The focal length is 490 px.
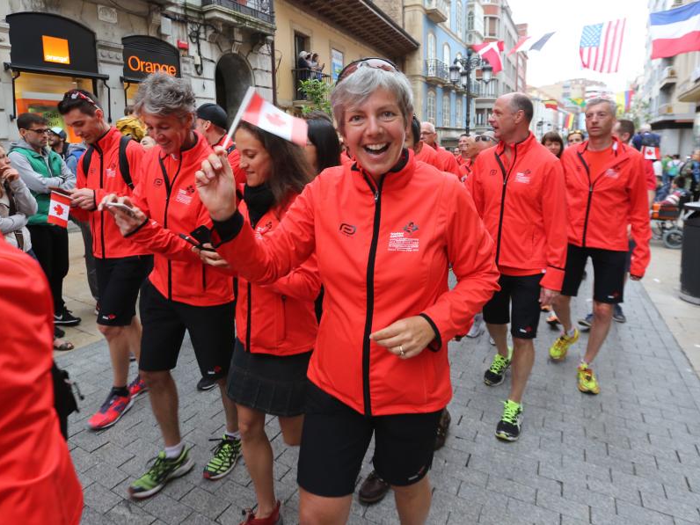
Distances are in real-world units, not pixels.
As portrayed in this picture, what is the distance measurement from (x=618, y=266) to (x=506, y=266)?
3.91 ft

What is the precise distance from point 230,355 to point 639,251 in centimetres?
335

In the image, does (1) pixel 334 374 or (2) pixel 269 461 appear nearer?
(1) pixel 334 374

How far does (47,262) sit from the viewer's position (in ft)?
17.6

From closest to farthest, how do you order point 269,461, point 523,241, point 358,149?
point 358,149
point 269,461
point 523,241

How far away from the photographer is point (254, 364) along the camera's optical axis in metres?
2.35

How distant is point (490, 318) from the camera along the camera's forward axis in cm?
409

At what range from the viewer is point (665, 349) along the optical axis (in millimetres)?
5014

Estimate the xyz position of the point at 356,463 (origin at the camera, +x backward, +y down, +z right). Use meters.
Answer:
(-1.90, 0.79, 0.03)

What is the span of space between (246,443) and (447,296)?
4.21 feet

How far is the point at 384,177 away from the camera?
1828 millimetres

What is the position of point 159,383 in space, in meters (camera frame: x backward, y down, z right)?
(-2.84, 0.71, -1.11)

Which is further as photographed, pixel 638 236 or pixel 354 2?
pixel 354 2

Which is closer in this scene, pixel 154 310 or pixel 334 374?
pixel 334 374

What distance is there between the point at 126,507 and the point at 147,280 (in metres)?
1.30

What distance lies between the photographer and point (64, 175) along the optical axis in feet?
18.7

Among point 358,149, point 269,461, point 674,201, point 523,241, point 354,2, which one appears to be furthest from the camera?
point 354,2

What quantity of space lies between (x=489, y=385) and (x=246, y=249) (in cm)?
314

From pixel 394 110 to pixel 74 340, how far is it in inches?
186

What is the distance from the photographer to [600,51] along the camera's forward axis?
10.9m

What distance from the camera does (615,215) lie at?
4.06 metres

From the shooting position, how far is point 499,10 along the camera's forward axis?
169ft

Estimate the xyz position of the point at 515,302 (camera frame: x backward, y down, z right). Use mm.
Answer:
(-3651, 305, 1247)
